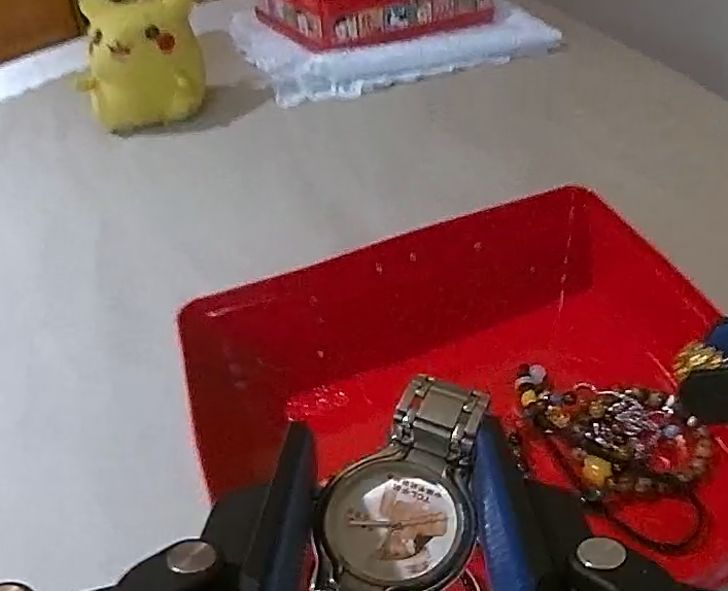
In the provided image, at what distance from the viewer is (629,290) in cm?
35.0

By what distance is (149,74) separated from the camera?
0.578 meters

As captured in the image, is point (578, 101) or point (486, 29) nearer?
point (578, 101)

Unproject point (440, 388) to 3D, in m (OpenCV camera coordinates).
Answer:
(0.016, 0.019, 0.130)

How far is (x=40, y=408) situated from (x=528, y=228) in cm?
32.6

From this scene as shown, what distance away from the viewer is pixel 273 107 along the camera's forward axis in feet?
2.100

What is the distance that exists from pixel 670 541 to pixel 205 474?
215 mm

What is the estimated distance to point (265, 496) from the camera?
0.099 m

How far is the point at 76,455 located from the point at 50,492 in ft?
0.093

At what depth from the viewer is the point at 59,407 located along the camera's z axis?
36.6 centimetres

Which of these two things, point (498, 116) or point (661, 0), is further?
point (661, 0)

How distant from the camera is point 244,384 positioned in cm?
35.9

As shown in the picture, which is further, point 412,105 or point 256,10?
point 256,10

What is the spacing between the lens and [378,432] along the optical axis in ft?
1.096

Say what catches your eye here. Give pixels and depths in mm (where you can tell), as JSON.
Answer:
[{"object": "red tray", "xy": [444, 293], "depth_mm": 376}, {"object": "gold brooch", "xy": [697, 361], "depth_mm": 172}, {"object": "sparkly pendant", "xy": [622, 425], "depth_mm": 301}, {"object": "yellow Pikachu plush", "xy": [141, 51], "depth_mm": 559}, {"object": "white lace cloth", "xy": [394, 51]}, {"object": "silver wristwatch", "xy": [394, 520], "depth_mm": 114}]

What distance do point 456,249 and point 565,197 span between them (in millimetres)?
74

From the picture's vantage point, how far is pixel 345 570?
108 mm

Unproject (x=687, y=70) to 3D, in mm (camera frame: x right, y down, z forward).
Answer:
(721, -502, 1226)
